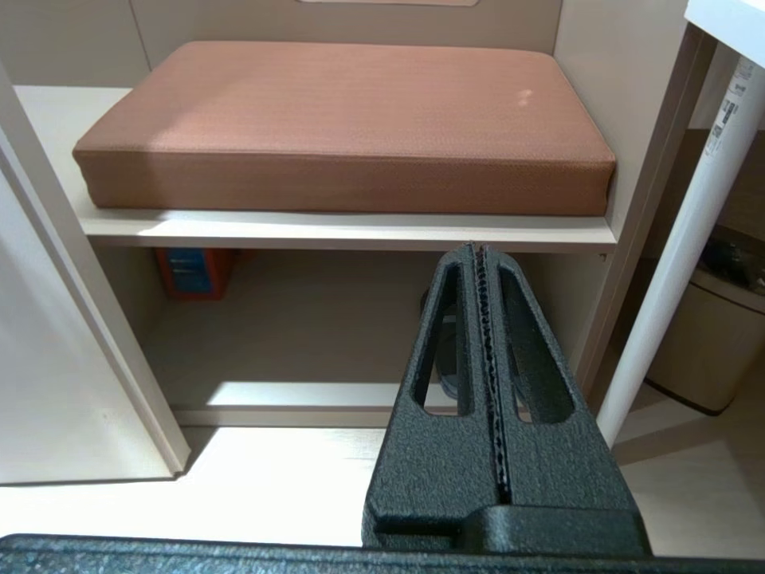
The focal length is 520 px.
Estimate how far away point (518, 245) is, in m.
0.649
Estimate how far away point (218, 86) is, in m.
0.746
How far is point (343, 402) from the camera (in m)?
0.879
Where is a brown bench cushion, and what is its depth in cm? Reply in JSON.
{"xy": [280, 126], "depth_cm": 65.6}
